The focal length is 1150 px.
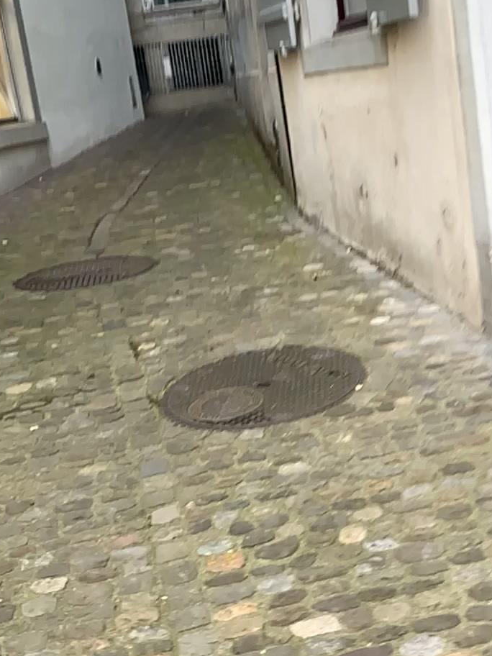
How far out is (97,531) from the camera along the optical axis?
306cm

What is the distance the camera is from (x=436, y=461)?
3.10 metres

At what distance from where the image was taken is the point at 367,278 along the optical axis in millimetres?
4936

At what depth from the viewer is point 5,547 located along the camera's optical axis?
10.1ft

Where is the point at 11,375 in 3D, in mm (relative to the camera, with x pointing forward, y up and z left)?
(4395, -180, 879)

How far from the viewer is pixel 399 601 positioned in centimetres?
250

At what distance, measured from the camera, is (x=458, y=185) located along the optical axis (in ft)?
13.2

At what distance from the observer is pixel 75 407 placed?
3.96 metres

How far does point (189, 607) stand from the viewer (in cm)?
263

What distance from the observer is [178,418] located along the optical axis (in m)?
3.72
